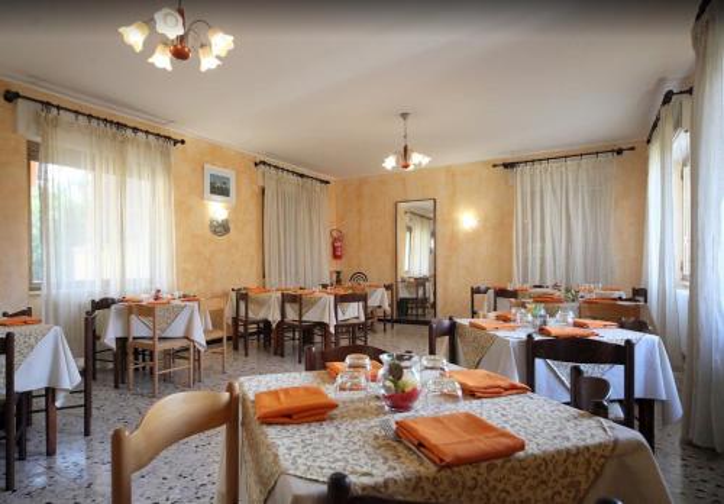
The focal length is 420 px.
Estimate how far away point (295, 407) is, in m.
1.165
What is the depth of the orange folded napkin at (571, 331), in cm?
235.6
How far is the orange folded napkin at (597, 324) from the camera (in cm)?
259.6
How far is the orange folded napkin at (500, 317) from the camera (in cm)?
289.8
